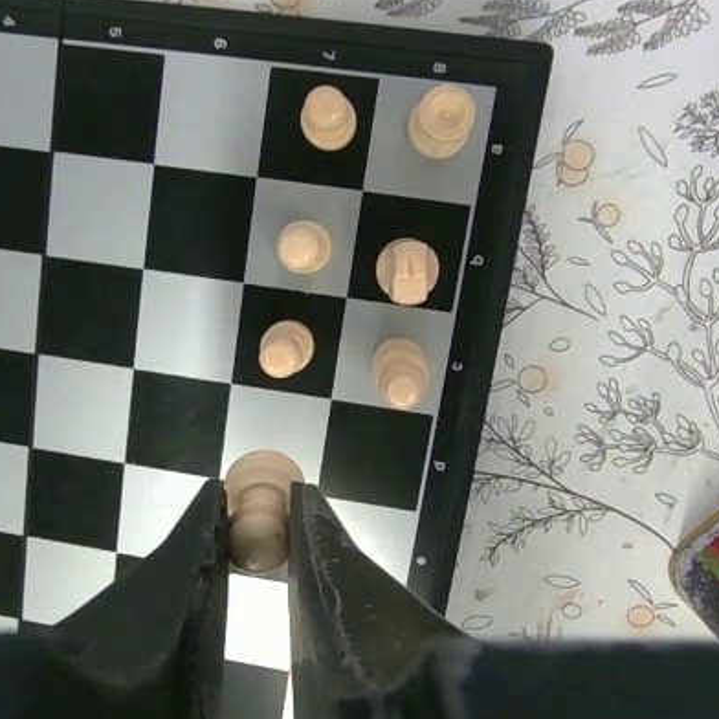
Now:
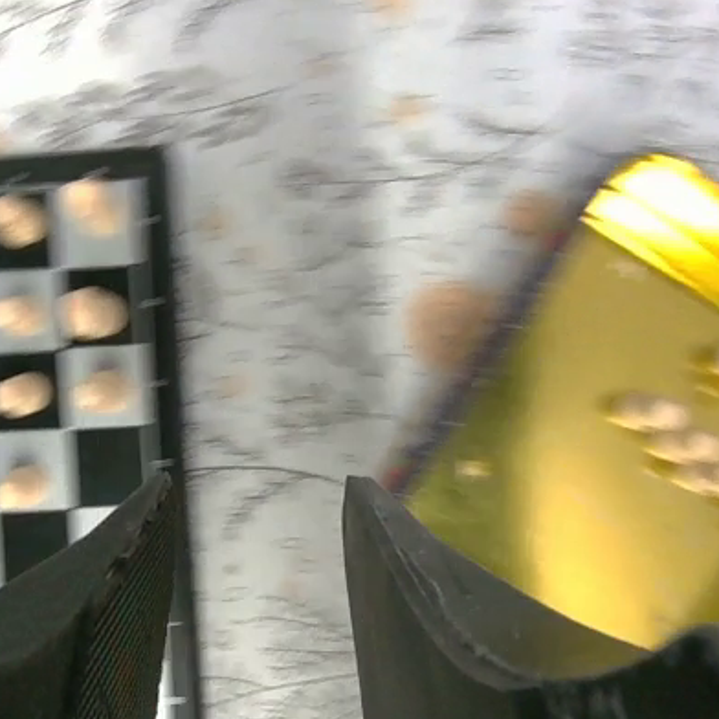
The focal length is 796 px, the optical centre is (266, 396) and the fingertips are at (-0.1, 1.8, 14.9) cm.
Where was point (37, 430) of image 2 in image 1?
[296, 394]
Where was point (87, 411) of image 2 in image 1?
[361, 386]
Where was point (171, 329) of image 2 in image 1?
[485, 297]
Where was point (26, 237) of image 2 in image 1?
[327, 139]
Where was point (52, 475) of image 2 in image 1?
[304, 455]
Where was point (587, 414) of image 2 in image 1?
out of view
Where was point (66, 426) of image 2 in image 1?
[333, 396]
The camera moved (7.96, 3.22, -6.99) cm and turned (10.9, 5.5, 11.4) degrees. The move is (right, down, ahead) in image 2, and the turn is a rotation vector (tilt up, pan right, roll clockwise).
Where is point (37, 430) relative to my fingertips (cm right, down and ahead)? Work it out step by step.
In image 1: (296, 394)
Lens distortion: small
With the camera's turn undone = (296, 394) rotated by (-10.9, -5.5, -11.4) degrees = (234, 548)
Disparity in x = 234 - 37 = 197 px
Pixels from centre = 234 - 266 = -32 px
Depth = (focal length × move right - pixels from centre × move ahead) / disparity = (796 × 7.96 - (-32) × (-6.99)) / 197 = (6336.16 - 223.68) / 197 = 6112.48 / 197 = 31.0 cm
Right of the camera = (x - centre x) × depth / focal length = (37 - 266) × 31.0 / 796 = -8.9 cm
Down from the camera = (y - centre y) × depth / focal length = (430 - 396) × 31.0 / 796 = 1.3 cm
Offset = (right, down, depth) - fingertips = (-8.9, 1.3, 31.0) - (-0.1, 1.8, 14.9) = (-8.8, -0.5, 16.1) cm
Between the fingers? no
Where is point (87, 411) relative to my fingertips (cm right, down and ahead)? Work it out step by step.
In image 1: (361, 386)
Lens distortion: small
With the camera's turn undone = (361, 386) rotated by (-10.9, -5.5, -11.4) degrees = (296, 526)
Disparity in x = 296 - 87 = 209 px
Pixels from centre = 296 - 266 = 30 px
Depth = (focal length × move right - pixels from centre × move ahead) / disparity = (796 × 7.96 - 30 × (-6.99)) / 209 = (6336.16 - (-209.7)) / 209 = 6545.86 / 209 = 31.3 cm
Right of the camera = (x - centre x) × depth / focal length = (87 - 266) × 31.3 / 796 = -7.0 cm
Down from the camera = (y - centre y) × depth / focal length = (411 - 396) × 31.3 / 796 = 0.6 cm
Offset = (right, down, depth) - fingertips = (-7.0, 0.6, 31.3) - (-0.1, 1.8, 14.9) = (-6.9, -1.2, 16.4) cm
Between the fingers? no
